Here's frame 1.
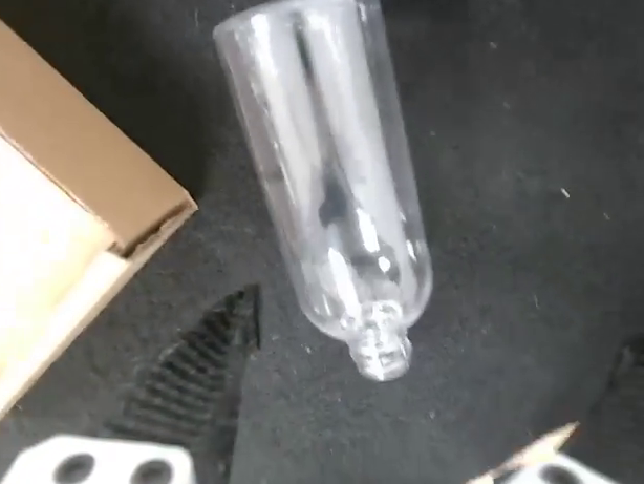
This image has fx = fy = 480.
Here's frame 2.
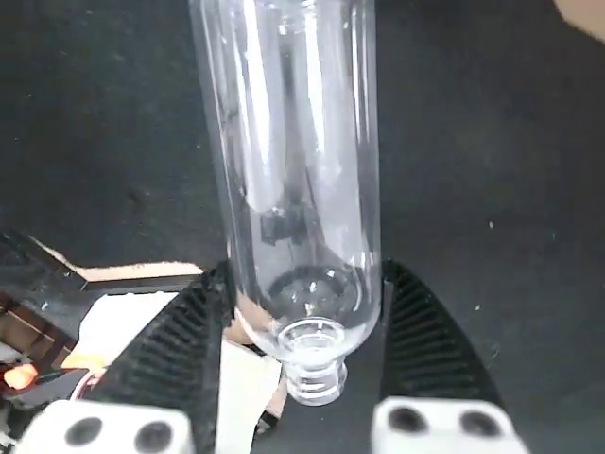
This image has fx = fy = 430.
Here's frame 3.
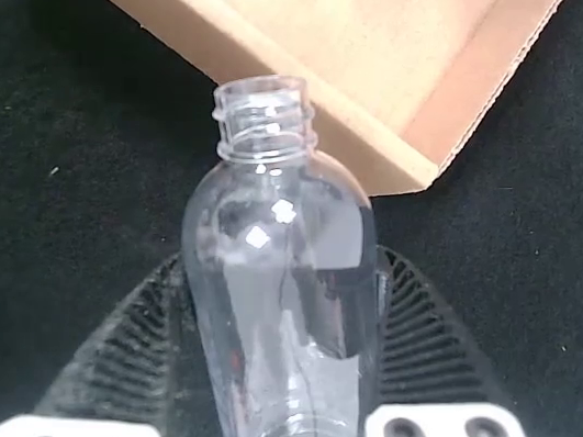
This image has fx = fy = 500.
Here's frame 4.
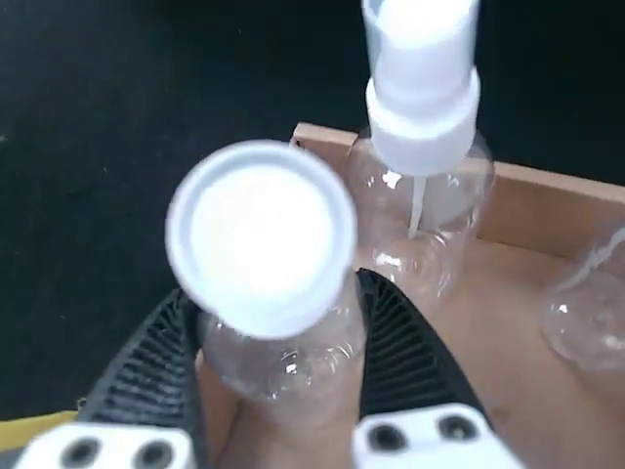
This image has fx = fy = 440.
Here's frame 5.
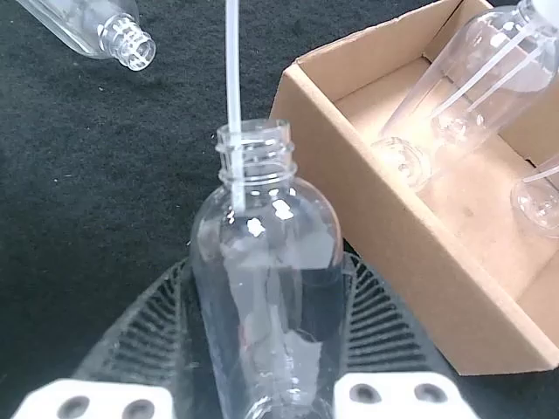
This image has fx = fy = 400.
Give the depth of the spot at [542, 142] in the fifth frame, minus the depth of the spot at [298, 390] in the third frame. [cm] 13.0
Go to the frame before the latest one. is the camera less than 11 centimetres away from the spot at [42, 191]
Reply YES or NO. NO
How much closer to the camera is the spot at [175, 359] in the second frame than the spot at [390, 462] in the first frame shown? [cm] 10.8
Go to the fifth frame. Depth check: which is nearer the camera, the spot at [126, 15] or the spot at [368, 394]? spot at [368, 394]
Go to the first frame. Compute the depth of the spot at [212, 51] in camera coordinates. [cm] 14.7
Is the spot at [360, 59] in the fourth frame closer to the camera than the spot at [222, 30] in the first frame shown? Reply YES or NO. NO
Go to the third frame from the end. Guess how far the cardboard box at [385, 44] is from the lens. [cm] 19.4
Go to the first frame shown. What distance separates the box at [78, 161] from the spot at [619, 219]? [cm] 16.0
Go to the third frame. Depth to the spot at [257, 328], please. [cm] 10.7
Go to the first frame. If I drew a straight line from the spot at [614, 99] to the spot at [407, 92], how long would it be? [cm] 5.7
